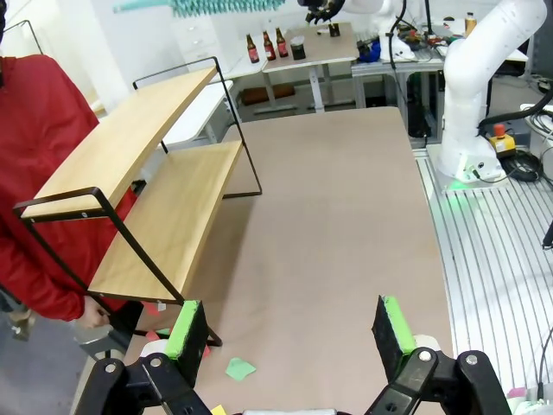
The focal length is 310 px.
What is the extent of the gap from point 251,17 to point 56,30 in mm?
1998

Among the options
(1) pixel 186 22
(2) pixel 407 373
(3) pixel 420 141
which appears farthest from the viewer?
(3) pixel 420 141

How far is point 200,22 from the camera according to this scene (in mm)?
1752

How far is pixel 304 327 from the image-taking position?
1.671 ft

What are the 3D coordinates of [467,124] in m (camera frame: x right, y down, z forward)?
(0.516, -0.243, 0.737)

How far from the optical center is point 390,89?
8.123 feet

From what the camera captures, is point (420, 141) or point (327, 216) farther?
point (420, 141)

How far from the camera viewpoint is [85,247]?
25.99 inches

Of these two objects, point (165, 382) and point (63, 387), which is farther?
point (63, 387)

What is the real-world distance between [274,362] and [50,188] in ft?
1.44

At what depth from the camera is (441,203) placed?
81.5cm

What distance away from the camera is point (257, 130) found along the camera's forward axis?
104.8cm

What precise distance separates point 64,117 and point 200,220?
1.516ft

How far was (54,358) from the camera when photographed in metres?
1.57

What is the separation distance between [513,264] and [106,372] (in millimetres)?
824

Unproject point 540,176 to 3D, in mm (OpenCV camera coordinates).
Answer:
(839, -117, 761)

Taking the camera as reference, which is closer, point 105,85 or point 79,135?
point 79,135

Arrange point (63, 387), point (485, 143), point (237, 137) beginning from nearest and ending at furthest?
point (485, 143) < point (237, 137) < point (63, 387)

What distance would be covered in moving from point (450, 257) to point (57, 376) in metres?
2.23

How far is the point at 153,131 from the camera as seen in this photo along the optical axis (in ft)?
1.26

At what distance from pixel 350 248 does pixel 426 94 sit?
2184 mm

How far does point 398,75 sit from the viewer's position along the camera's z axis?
175.1 centimetres

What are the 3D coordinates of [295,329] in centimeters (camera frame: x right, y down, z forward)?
(2.4, 19.9, 51.0)
